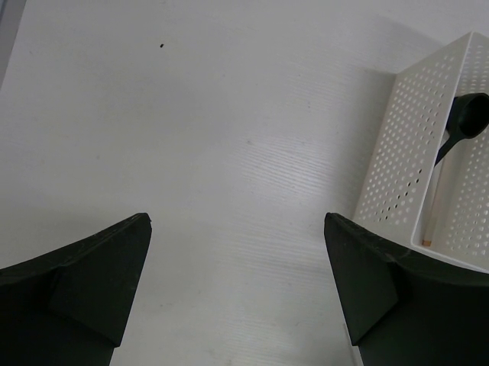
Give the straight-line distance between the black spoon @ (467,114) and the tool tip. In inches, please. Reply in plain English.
The black spoon @ (467,114) sits 12 in from the gripper's fingertips.
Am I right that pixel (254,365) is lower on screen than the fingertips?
Yes.
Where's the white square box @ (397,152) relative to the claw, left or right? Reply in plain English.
The white square box @ (397,152) lies to the gripper's right.
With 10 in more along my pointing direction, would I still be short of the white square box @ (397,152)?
no
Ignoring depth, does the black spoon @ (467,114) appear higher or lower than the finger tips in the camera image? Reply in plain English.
The black spoon @ (467,114) is higher in the camera image.
